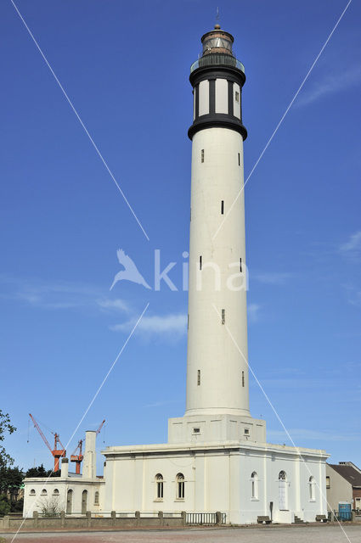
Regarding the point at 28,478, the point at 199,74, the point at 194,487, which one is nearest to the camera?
the point at 194,487

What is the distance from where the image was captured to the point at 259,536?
33.6 meters

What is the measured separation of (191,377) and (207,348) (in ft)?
8.63

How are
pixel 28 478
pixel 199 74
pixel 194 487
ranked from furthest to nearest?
pixel 28 478
pixel 199 74
pixel 194 487

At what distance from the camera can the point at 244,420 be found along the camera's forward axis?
4938cm

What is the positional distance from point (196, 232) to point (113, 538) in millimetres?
27373

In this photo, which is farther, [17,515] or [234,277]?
[17,515]

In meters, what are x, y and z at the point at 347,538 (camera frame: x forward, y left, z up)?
(33.34, -8.22, -13.13)

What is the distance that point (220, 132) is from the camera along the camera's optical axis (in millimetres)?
54125

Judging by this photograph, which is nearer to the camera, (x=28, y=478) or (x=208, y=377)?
(x=208, y=377)

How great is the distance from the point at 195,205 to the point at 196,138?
5784 millimetres

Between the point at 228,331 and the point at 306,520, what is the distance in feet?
51.3

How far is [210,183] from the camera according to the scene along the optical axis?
174 ft

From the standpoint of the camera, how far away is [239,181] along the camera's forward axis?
54.2 m

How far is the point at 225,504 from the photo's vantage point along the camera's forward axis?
45.5m

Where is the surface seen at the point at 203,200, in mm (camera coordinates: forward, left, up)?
(53156, -1797, 5556)

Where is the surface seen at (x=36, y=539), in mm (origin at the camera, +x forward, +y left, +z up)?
(30297, 6409, -11965)

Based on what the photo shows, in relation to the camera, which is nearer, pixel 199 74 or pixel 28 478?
pixel 199 74

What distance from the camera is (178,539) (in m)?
30.1

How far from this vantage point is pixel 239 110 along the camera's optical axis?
183 feet

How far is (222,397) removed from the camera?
49.5 m

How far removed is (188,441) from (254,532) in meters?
12.2

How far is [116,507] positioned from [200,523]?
29.6 feet
